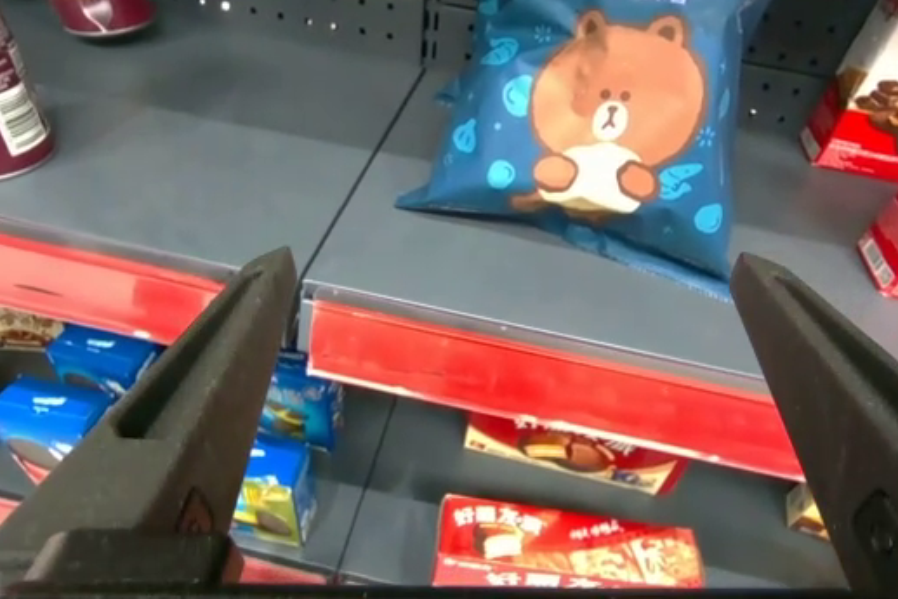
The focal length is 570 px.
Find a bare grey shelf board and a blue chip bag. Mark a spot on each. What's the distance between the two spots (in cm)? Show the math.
Bare grey shelf board: pixel (725, 502), depth: about 69.1 cm
Blue chip bag: pixel (589, 139), depth: about 28.9 cm
Difference in the image plane: about 42.0 cm
Depth difference = 69.1 - 28.9 = 40.2 cm
Total distance = sqrt(difference in the image plane^2 + depth difference^2) = sqrt(42.0^2 + 40.2^2) = 58.1 cm
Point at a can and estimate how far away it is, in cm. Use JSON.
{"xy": [103, 6], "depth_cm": 41.8}
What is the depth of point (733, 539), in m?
0.66
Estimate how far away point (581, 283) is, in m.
0.32
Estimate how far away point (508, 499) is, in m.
0.67
